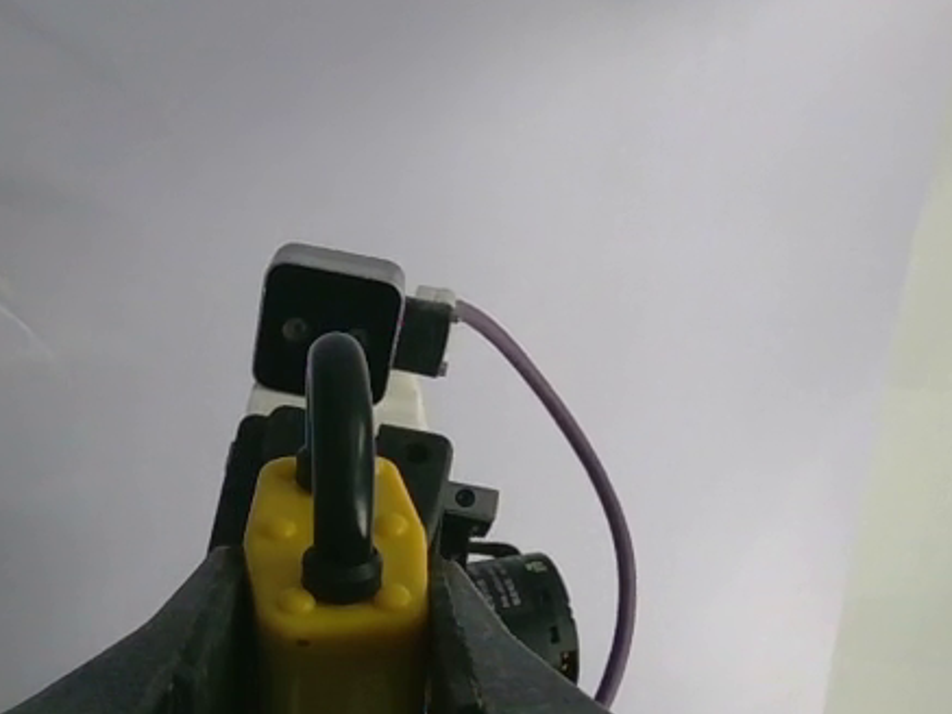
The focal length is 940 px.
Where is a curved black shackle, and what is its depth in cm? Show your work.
Location: (338, 397)
Edge pixels: (335, 333), (341, 603)
Span in the image = √((341 − 335)² + (603 − 333)²) = 270 px
Physical span ≈ 3.8 cm
Distance from the camera = focal length × physical span / span in the image = 940 × 3.8 / 270 = 13.2 cm
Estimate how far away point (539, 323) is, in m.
0.662
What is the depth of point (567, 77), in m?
0.616
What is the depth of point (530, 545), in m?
0.711
